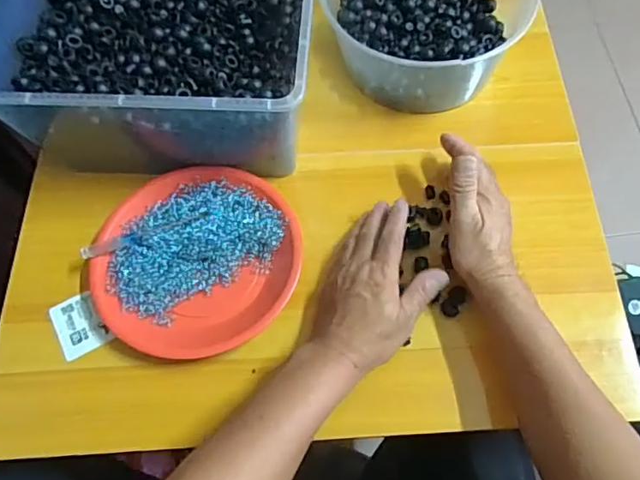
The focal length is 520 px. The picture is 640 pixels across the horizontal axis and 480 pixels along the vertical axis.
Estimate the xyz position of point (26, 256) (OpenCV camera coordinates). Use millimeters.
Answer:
(-290, 18, 550)

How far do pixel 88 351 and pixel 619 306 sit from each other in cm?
50.5

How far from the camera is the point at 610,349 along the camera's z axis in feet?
1.548

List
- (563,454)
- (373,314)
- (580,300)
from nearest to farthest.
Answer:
(563,454) → (373,314) → (580,300)

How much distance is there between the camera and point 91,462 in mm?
519

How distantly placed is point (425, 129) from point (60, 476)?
50.9 cm

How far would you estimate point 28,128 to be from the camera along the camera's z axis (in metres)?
0.523

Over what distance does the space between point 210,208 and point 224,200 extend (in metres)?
0.017

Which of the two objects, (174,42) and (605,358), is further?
(174,42)

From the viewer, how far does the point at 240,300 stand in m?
0.514

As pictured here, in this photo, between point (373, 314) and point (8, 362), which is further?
point (8, 362)

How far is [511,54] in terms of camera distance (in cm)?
64.4

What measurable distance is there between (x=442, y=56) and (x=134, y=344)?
17.03 inches

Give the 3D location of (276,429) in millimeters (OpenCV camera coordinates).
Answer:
(-30, 136, 374)

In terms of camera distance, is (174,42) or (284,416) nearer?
(284,416)

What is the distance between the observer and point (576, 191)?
1.787ft

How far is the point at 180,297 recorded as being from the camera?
512mm

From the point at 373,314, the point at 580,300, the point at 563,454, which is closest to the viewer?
the point at 563,454

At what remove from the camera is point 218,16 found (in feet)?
1.963

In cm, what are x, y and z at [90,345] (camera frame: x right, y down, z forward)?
(-21.3, 9.9, 50.9)

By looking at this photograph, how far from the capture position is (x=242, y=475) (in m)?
0.348

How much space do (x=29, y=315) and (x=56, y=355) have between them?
50 mm

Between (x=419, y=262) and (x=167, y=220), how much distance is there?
0.817 ft
